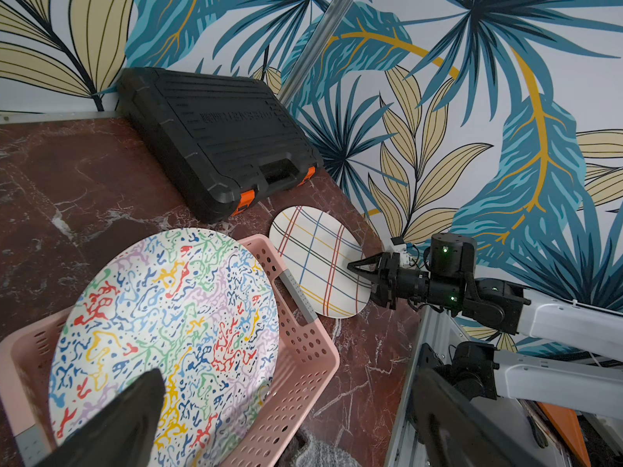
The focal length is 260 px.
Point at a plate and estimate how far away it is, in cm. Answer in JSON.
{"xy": [177, 308], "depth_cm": 29.3}
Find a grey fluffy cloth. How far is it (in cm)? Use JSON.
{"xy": [307, 451], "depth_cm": 32.5}
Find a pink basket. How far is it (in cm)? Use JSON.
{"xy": [24, 354], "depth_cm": 21.6}
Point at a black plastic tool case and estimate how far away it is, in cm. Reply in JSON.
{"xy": [229, 144], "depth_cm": 47.4}
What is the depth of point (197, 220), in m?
0.448
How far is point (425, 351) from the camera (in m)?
0.619
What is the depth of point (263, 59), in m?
0.665
